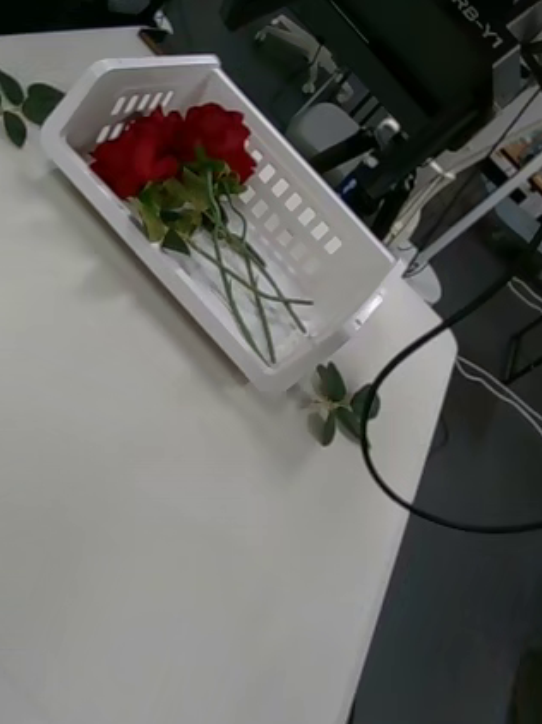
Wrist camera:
**Question:** Would the surface at column 445, row 678 be more than 300 cm from the camera in this shot?
[A] No
[B] Yes
**Answer:** [A] No

**Question:** At what distance from the camera does the surface at column 314, row 119 appear?
[A] 213 cm
[B] 340 cm
**Answer:** [A] 213 cm

**Question:** How far back from the lens is the red flowers seen at column 175, row 146?
[A] 78 cm
[B] 111 cm
[C] 229 cm
[D] 160 cm
**Answer:** [A] 78 cm

**Question:** From the surface at column 314, row 119, how far is the red flowers seen at column 175, row 146?
[A] 147 cm
[B] 94 cm
[C] 230 cm
**Answer:** [A] 147 cm

**Question:** Is the surface at column 57, row 244 more distant from the camera than 50 cm?
[A] No
[B] Yes
**Answer:** [B] Yes

**Question:** need distance the surface at column 57, row 244 to the surface at column 24, row 618
[A] 35 cm
[B] 76 cm
[C] 52 cm
[D] 24 cm
**Answer:** [A] 35 cm

**Question:** Need depth of the surface at column 328, row 575 from the camera.
[A] 130 cm
[B] 62 cm
**Answer:** [B] 62 cm

